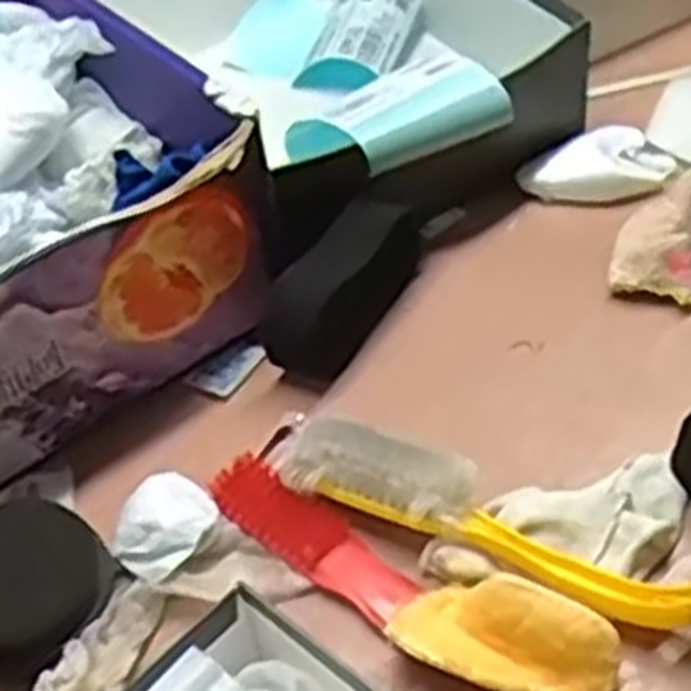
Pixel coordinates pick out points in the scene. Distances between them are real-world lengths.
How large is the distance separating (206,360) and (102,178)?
13.0 centimetres

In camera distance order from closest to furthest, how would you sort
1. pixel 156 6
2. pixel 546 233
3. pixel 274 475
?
pixel 274 475, pixel 546 233, pixel 156 6

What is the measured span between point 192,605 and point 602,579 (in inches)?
8.21

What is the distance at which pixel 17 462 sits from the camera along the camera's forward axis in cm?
67.4

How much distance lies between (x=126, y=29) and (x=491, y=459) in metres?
0.340

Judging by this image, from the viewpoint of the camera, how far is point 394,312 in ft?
2.437

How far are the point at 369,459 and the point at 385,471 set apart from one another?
0.037ft

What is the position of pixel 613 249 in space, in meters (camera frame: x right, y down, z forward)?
(0.168, -0.060, 0.749)

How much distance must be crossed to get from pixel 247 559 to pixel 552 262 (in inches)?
11.18

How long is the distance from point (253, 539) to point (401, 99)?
11.52 inches

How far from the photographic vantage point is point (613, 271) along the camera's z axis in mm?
738

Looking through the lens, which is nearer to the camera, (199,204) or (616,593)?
(616,593)

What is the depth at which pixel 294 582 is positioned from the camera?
613mm

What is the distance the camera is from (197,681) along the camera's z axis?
0.493 metres

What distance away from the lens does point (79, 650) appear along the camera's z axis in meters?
0.575

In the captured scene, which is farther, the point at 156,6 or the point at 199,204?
the point at 156,6

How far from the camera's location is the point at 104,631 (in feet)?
1.950

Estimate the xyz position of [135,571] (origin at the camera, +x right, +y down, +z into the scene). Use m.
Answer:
(-0.109, 0.118, 0.618)

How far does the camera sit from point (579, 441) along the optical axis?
0.667 metres

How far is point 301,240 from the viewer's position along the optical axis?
71.3 centimetres

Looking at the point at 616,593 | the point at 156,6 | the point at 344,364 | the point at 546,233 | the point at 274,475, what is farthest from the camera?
the point at 156,6

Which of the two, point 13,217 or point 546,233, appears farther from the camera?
point 546,233

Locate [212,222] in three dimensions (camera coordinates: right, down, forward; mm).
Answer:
(-74, -68, 670)
